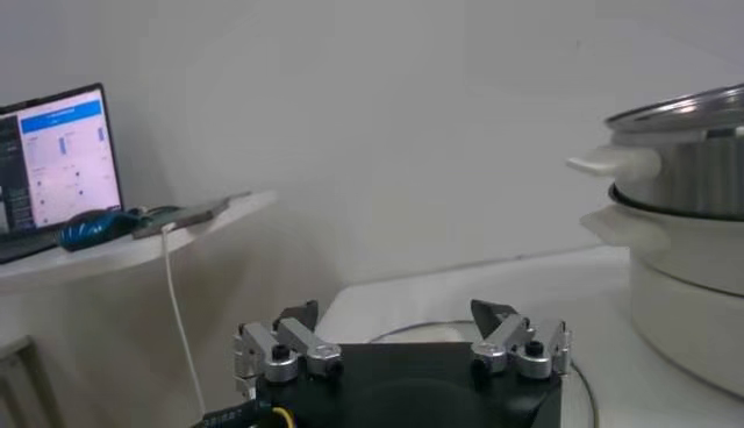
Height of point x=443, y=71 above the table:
13.1 in.
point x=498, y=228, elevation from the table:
2.3 in.
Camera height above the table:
9.9 in.
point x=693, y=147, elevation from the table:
7.9 in.
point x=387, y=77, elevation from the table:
13.6 in.
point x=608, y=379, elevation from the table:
0.0 in.
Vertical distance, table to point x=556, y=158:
6.2 in.
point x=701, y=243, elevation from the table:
5.1 in.
